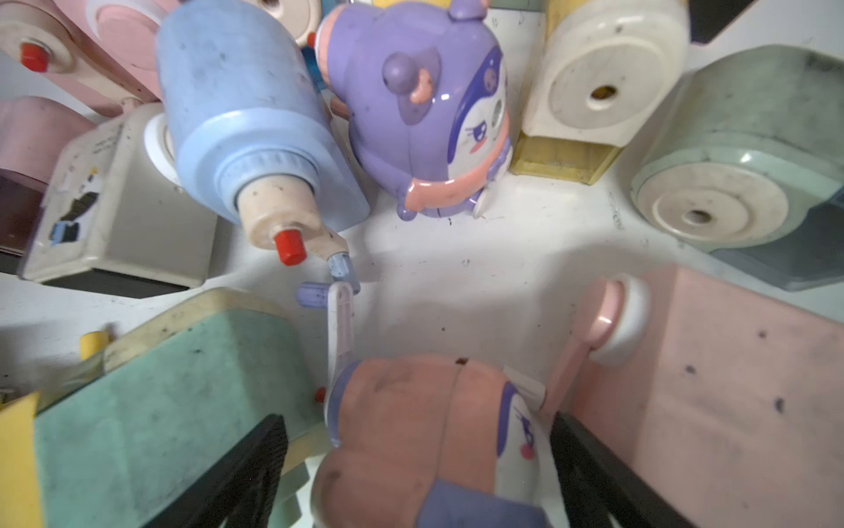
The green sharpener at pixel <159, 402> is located 9 cm from the end effector's fingertips.
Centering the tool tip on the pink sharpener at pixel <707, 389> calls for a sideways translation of 8 cm to the right.
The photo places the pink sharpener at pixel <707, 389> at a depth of 9 cm.
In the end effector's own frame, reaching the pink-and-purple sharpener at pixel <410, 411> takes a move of 0 cm to the left, 1 cm up and 0 cm back.
